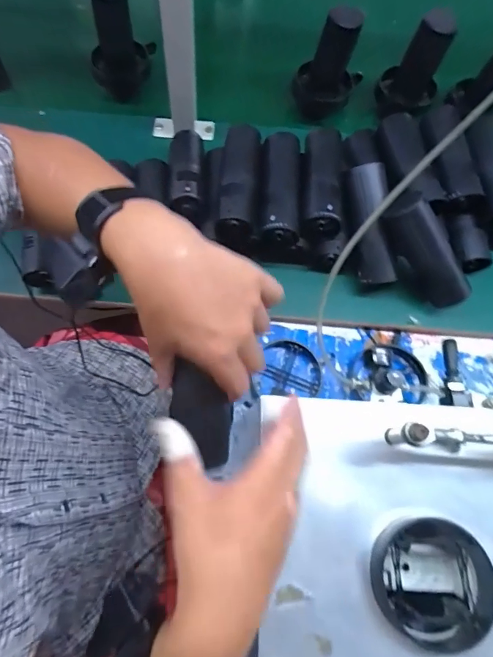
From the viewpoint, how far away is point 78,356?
0.615m

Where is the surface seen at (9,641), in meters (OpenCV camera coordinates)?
(-0.148, 0.194, 0.256)

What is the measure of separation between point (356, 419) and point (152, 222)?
280 mm

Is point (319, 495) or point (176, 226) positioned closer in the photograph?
point (176, 226)

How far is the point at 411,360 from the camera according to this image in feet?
2.013

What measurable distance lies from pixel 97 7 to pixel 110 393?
579 millimetres

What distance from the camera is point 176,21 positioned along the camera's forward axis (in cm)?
52.5

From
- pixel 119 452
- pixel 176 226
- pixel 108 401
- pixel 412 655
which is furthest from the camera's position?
pixel 108 401

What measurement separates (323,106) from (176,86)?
0.248 m

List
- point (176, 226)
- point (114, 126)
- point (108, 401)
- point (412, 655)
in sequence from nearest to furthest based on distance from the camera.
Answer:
1. point (176, 226)
2. point (412, 655)
3. point (108, 401)
4. point (114, 126)

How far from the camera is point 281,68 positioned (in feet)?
2.591

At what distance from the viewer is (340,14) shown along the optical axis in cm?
58.0

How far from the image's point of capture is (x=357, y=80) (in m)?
0.730

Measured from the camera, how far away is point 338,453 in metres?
0.418

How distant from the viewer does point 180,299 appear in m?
0.292

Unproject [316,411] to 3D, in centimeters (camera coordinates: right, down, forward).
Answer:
(6.9, 8.2, 43.1)

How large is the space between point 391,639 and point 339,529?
0.297 ft

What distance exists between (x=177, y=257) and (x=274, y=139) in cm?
39.1

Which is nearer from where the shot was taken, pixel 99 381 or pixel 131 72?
pixel 99 381

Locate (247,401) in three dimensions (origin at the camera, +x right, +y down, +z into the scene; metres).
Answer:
(-0.001, 0.099, 0.575)

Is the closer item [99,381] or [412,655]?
[412,655]

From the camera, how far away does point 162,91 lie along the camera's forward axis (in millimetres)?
672

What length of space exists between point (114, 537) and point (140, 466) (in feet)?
0.426
